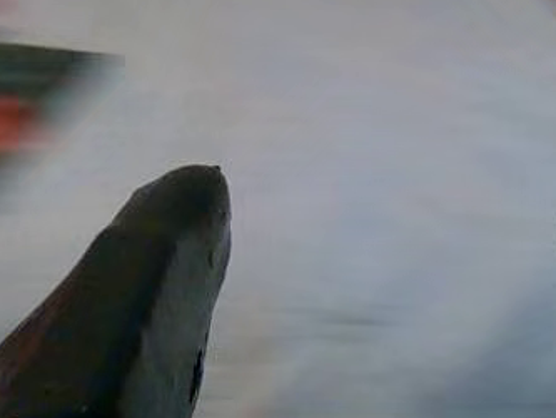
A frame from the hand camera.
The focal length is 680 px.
Find the depth of the spot at pixel (69, 141).
[A] 42.7 cm [B] 14.2 cm [C] 24.6 cm [D] 8.2 cm
=> A
Give an estimate of the distance between the spot at pixel (354, 368) and the spot at pixel (69, 141).
[A] 81.5 cm [B] 11.7 cm [C] 22.4 cm [D] 42.7 cm
=> C
How far off is the spot at pixel (523, 134) from whoever took this picture?
[A] 45.0 cm [B] 25.3 cm [C] 79.8 cm
=> A
Not the pixel distance, the real one: how far is the spot at pixel (12, 361) from the spot at pixel (361, 330)?
[A] 15.8 cm [B] 8.8 cm [C] 28.4 cm
=> C
Guess how far the spot at pixel (281, 315) is from the lens.
[A] 34.0 cm [B] 62.0 cm
=> A
Of the two, the spot at pixel (12, 361) and the spot at pixel (354, 368), which is closest to the camera?
[A] the spot at pixel (12, 361) [B] the spot at pixel (354, 368)
=> A
Find the depth of the spot at pixel (361, 330).
[A] 133.2 cm [B] 264.4 cm [C] 33.8 cm [D] 67.1 cm
=> C
Please report the distance between the lens and the spot at pixel (386, 291).
[A] 50.9 cm [B] 34.8 cm
=> B
